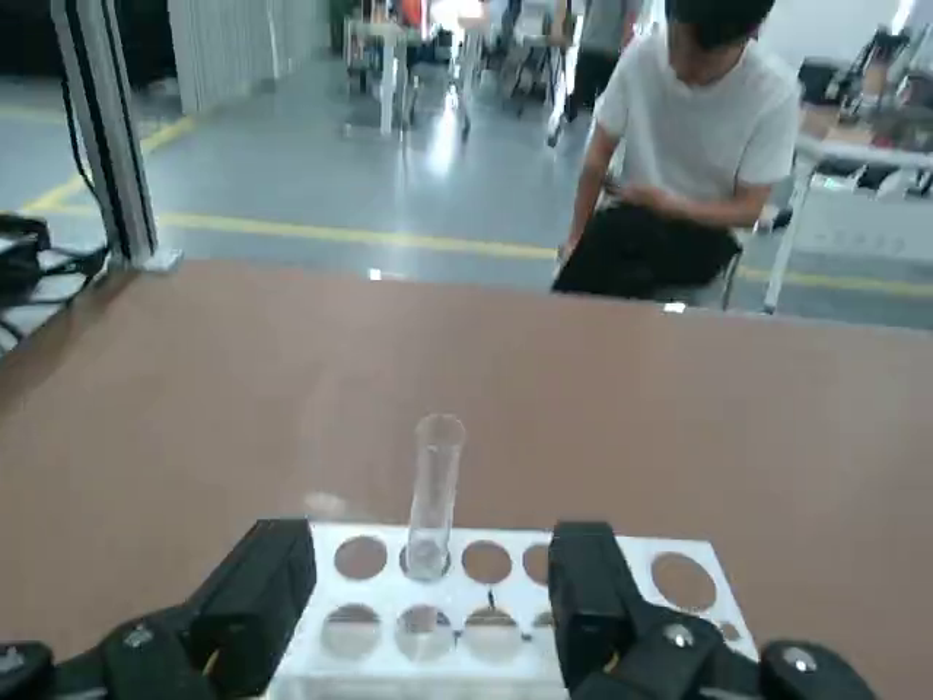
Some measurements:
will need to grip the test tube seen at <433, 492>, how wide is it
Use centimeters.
1.7 cm

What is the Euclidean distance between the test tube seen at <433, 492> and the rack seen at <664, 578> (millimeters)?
126 mm

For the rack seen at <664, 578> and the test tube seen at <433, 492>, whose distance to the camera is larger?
the rack

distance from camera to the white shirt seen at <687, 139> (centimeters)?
134.3 cm

